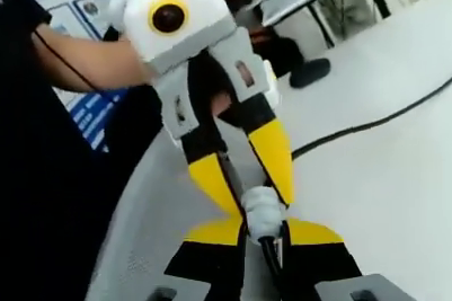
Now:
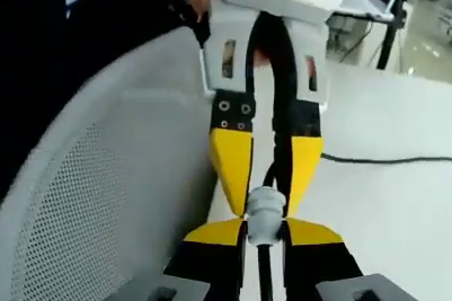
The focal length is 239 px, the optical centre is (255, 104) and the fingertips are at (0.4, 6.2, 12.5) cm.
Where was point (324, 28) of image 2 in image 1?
[239, 33]
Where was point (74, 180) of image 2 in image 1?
[145, 264]
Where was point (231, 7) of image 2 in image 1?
[167, 74]
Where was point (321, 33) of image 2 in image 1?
[238, 38]
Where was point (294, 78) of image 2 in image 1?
[233, 87]
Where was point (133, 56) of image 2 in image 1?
[152, 151]
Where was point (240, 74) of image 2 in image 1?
[190, 115]
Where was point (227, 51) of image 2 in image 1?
[178, 105]
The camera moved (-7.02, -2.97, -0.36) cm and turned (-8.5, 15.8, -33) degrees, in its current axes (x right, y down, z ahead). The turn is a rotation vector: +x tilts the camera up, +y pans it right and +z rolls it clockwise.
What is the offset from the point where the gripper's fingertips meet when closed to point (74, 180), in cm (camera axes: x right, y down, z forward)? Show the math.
Same point in image 1: (145, 264)
Lens distortion: too large to triangulate
Estimated depth ≈ 16.6 cm
Right of the camera ≈ -16.8 cm
Down from the camera ≈ 7.1 cm
Offset = (right, down, depth) - fingertips = (-16.8, 7.1, 16.6) - (0.4, 6.2, 12.5) = (-17.2, 0.9, 4.1) cm
Between the fingers? no
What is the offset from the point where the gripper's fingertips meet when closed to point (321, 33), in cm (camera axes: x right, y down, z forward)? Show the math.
Same point in image 1: (238, 38)
Lens distortion: small
Corrected for the turn = (238, 38) rotated by (8.5, -15.8, 33) degrees = (224, -22)
Shift in x = 224 - 321 = -97 px
Pixels from centre = 224 - 255 = -31 px
Depth = (focal length * move right - pixels from centre * move ahead) / shift = (239 * (-7.02) - (-31) * (-0.36)) / (-97) = (-1677.78 - 11.16) / (-97) = -1688.94 / (-97) = 17.4 cm
Right of the camera ≈ 5.1 cm
Down from the camera ≈ -5.5 cm
Offset = (right, down, depth) - fingertips = (5.1, -5.5, 17.4) - (0.4, 6.2, 12.5) = (4.7, -11.7, 4.9) cm
Between the fingers? no
